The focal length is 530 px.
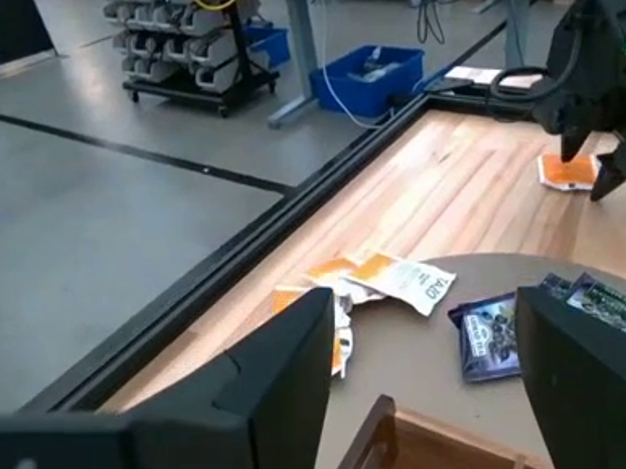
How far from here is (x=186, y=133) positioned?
2.979 m

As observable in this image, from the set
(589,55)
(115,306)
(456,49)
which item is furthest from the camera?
(456,49)

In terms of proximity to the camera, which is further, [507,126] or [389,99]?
[389,99]

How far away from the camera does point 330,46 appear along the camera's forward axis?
138.93 inches

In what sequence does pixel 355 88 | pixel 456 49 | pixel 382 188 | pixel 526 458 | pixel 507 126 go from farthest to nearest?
pixel 456 49 → pixel 355 88 → pixel 507 126 → pixel 382 188 → pixel 526 458

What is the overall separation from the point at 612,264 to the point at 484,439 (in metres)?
0.248

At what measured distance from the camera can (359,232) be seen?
0.546 m

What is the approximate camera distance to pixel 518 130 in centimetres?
67.1

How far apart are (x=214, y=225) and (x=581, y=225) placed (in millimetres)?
1819

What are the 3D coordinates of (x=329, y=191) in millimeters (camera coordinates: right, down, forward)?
(20, -50, 610)

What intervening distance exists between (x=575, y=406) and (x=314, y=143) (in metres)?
2.623

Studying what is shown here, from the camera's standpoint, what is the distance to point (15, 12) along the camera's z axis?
423.5 cm

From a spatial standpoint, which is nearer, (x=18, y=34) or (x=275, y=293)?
(x=275, y=293)

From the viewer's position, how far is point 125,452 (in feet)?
0.121

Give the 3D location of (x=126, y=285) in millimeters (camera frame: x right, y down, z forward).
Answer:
(-653, 180, 1960)

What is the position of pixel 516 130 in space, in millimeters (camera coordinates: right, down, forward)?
(273, -140, 671)

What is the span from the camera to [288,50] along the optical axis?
3.471m

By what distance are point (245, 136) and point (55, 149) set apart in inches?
42.83

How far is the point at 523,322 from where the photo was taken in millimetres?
96

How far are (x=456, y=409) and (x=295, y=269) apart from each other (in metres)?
0.215

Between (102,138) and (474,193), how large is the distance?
2927 millimetres

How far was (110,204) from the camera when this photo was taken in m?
2.461

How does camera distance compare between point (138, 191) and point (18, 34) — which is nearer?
point (138, 191)
